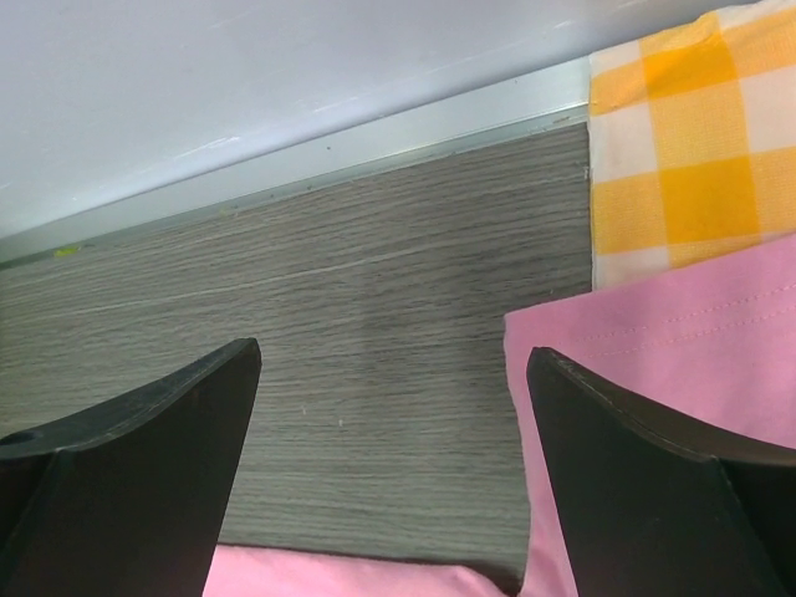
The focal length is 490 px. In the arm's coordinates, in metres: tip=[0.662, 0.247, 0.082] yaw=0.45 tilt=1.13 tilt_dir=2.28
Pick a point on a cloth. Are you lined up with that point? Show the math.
Cloth: at (692, 106)
Going straight down, the gripper lands at: (455, 365)
Offset right in the image ≈ 0.090 m
Offset up in the image ≈ 0.084 m
Image right, in the arm's axes = (cos(yaw), sin(yaw)) = (cos(0.45), sin(0.45)) = (0.900, 0.435)
Image up, in the arm's axes = (-sin(yaw), cos(yaw)) = (-0.435, 0.900)
Move = offset right * image right + offset up * image up = 0.090 * (0.900, 0.435) + 0.084 * (-0.435, 0.900) = (0.044, 0.115) m
New position = tip + move = (0.662, 0.247) + (0.044, 0.115) = (0.706, 0.362) m
Length of the move = sqrt(0.044^2 + 0.115^2) = 0.123 m
Lined up (within 0.02 m)? 0.123 >= 0.02, so no
